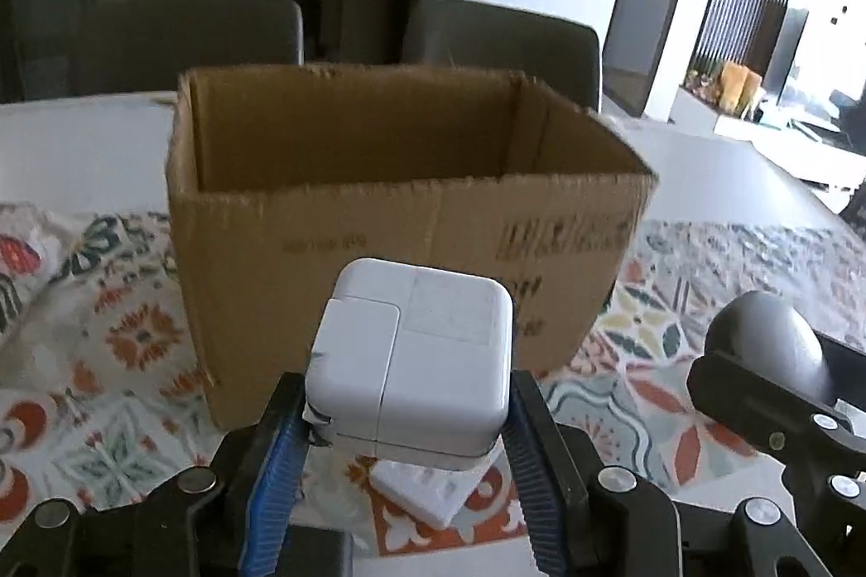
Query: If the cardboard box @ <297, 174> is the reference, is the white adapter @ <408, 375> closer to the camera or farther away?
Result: Closer.
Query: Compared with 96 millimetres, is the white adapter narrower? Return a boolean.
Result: True
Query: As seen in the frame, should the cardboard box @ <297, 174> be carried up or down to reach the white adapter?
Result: Down.
